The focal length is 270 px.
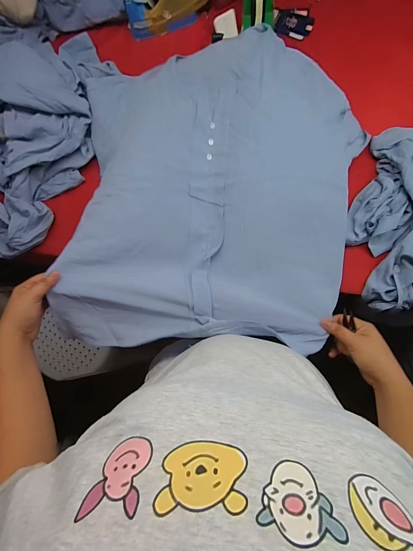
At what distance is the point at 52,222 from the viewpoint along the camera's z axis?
641 millimetres

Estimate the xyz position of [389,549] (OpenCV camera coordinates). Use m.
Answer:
(0.111, 0.165, 0.161)

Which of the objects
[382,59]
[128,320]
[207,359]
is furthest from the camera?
[382,59]

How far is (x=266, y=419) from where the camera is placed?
231mm

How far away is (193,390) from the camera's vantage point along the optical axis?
0.848ft

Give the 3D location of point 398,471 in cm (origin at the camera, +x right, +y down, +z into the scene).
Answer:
(14.9, 15.2, 20.7)

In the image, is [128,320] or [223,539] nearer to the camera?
[223,539]

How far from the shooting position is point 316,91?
531mm

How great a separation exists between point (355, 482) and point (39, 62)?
34.52 inches

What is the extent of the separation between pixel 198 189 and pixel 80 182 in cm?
29.9

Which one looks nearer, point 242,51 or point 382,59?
point 242,51

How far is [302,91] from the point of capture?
0.532m

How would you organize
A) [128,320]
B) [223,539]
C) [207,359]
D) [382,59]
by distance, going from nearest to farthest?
[223,539]
[207,359]
[128,320]
[382,59]

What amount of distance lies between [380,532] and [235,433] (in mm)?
104

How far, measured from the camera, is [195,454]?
0.656 feet

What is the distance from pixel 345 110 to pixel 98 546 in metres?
0.708

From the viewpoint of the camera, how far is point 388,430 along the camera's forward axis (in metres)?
0.399

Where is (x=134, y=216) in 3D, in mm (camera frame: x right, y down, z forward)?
(-144, -119, 535)

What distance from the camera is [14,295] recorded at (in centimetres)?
45.9

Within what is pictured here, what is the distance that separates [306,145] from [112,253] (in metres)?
0.439

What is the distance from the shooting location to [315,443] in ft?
0.688

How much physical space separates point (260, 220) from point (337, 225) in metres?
0.153

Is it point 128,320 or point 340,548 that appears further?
point 128,320
